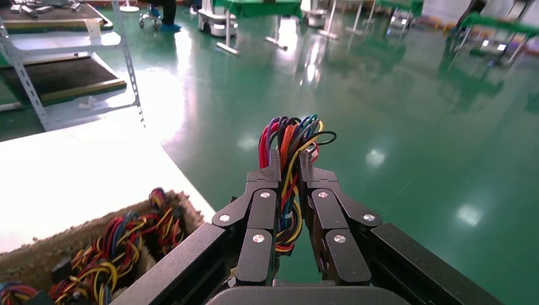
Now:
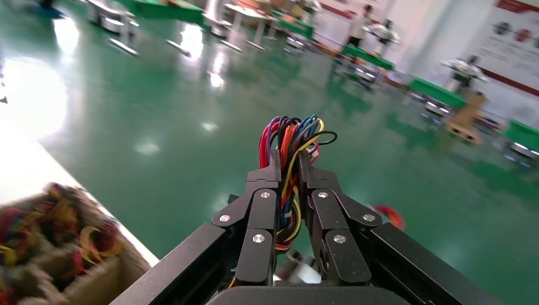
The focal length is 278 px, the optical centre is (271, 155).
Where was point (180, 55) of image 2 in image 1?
[278, 50]
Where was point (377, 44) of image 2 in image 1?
[512, 6]
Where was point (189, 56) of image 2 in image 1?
[286, 50]
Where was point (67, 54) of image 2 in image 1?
[183, 61]
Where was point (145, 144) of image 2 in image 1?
[246, 139]
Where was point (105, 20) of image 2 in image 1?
[213, 26]
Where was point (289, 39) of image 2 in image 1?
[391, 19]
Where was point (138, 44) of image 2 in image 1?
[239, 44]
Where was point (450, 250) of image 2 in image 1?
out of view
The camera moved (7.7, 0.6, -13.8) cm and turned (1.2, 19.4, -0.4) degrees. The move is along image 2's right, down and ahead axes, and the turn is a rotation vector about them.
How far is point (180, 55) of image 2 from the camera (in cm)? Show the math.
Match in image 1: (278, 50)
Lens distortion: small
Without the rotation = (278, 50) rotated by (-1.2, -19.4, 0.4) degrees = (182, 51)
Parallax in y = 51 - 55 = -4 px, too small to triangulate
Depth: about 396.2 cm
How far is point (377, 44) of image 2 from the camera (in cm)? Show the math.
Match in image 1: (512, 6)
Lens distortion: small
Without the rotation = (512, 6) rotated by (-1.2, -19.4, 0.4) degrees = (380, 41)
Parallax in x = 380 - 377 = 3 px, too small to triangulate
Depth: about 683.0 cm
